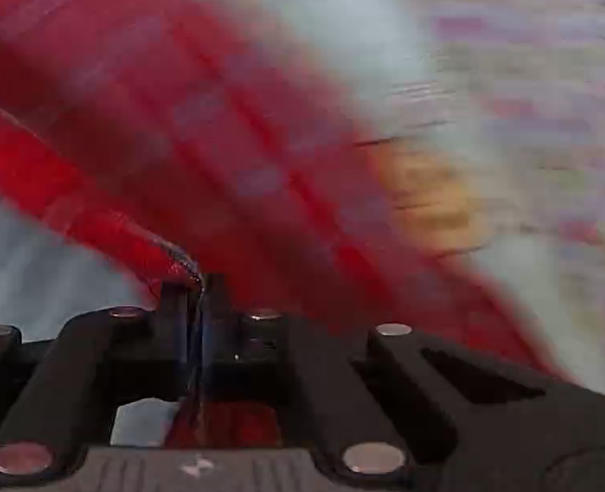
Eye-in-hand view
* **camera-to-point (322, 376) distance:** 8.0 centimetres
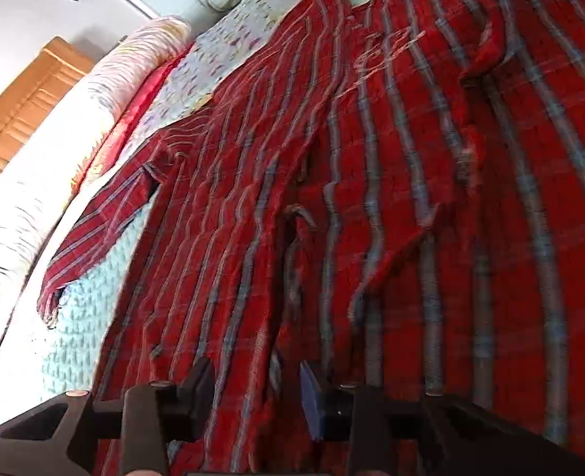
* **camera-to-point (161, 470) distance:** 5.5 centimetres
